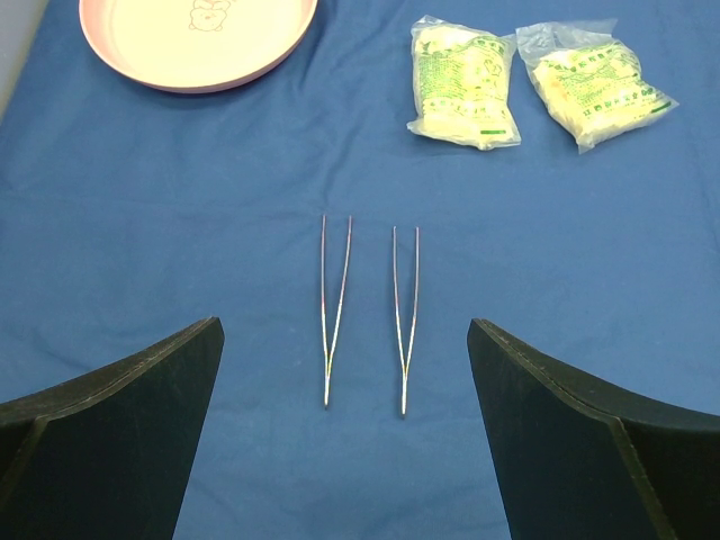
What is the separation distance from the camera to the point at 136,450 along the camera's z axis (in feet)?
0.310

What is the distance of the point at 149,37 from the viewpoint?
15.35 inches

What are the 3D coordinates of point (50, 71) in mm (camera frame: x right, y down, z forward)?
(-273, -178, 380)

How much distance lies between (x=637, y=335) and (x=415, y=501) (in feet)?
0.615

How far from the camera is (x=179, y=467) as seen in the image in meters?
0.116

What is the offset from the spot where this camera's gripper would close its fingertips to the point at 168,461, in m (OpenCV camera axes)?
(-0.042, 0.028, -0.040)

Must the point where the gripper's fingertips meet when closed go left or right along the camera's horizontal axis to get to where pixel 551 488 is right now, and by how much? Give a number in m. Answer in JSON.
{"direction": "right", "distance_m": 0.044}

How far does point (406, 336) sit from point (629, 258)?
0.573 ft

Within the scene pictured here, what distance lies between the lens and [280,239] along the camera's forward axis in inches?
12.78

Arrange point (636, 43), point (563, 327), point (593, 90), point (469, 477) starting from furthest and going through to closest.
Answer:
point (636, 43), point (593, 90), point (563, 327), point (469, 477)

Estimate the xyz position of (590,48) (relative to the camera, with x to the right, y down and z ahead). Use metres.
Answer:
(0.185, -0.184, 0.355)

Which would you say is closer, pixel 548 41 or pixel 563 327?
pixel 563 327

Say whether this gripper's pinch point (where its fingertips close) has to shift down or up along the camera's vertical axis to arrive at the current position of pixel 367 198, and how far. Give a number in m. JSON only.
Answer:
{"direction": "up", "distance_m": 0.077}

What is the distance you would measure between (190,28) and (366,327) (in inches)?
12.46

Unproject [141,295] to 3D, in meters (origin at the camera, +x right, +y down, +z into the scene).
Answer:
(-0.158, 0.014, 0.312)

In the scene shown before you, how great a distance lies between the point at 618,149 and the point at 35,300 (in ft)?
1.494

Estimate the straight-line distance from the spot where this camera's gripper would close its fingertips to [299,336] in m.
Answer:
0.159

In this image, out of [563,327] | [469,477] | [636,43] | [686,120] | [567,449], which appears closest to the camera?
[567,449]

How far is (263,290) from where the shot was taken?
312mm

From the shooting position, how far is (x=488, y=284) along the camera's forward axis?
313 mm

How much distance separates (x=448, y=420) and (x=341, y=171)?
0.197 m

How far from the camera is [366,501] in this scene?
0.270 meters

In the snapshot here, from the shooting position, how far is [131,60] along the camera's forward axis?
0.378 meters

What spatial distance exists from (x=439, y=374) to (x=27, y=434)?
254 millimetres

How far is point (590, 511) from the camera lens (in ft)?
0.237

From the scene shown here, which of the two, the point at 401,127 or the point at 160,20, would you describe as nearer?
the point at 401,127

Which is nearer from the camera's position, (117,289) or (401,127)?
(117,289)
